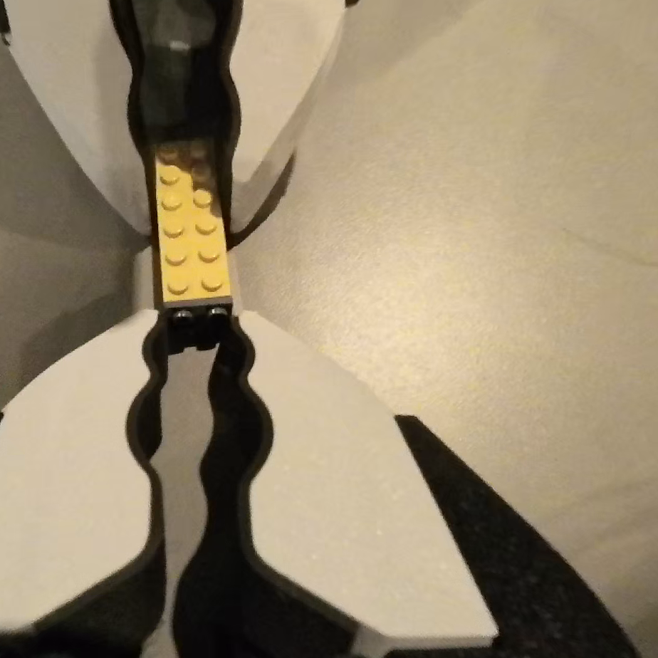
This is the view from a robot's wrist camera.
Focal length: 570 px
d(the yellow plate @ [192, 237], the spot at [279, 426]):
6.5 centimeters
camera-to-spot at [406, 572] distance:
7.3 centimeters
camera proximity the spot at [279, 426] vs the yellow plate @ [192, 237]:
The spot at [279, 426]
measured depth of the spot at [552, 614]:
7.2 centimeters
